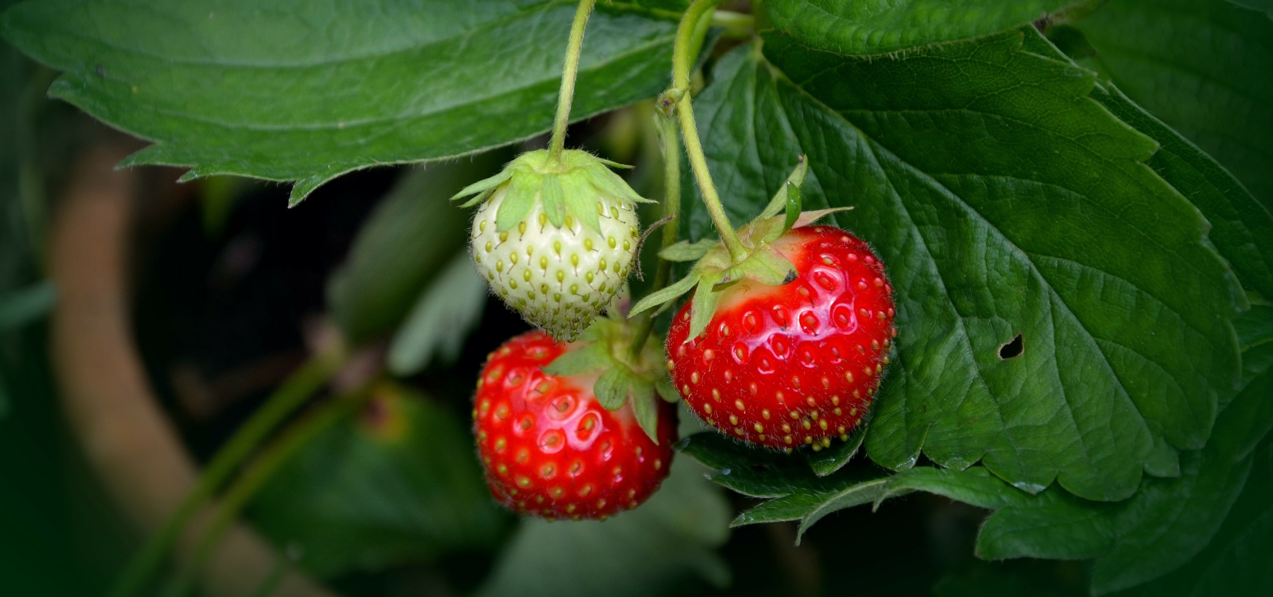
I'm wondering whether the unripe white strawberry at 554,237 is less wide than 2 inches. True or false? true
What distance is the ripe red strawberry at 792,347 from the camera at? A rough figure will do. 6 inches
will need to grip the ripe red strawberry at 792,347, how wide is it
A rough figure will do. 1 inch
